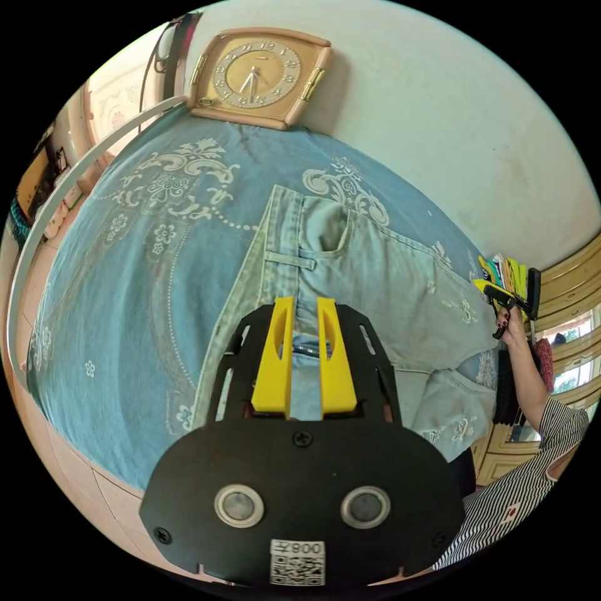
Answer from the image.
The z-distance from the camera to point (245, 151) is 19.8 in.
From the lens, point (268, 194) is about 18.8 in away.
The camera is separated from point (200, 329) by 12.8 in.
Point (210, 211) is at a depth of 15.8 in.
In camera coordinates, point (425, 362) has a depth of 17.7 in.
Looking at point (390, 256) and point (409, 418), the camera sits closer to point (409, 418).
